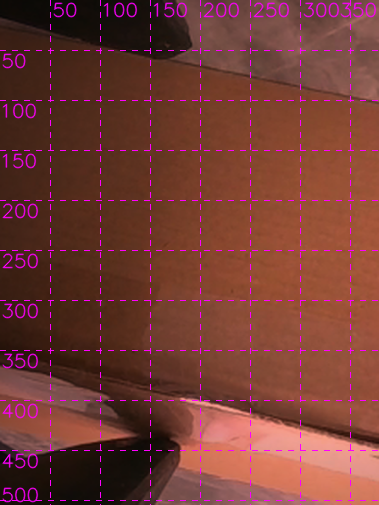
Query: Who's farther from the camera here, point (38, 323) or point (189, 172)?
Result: point (189, 172)
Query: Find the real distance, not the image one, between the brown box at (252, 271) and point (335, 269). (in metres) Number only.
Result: 0.018
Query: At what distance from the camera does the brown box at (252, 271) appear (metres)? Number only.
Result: 0.140
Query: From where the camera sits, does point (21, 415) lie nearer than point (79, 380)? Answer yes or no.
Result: No.
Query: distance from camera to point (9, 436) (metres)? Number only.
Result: 0.423
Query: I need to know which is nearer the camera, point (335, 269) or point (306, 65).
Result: point (335, 269)
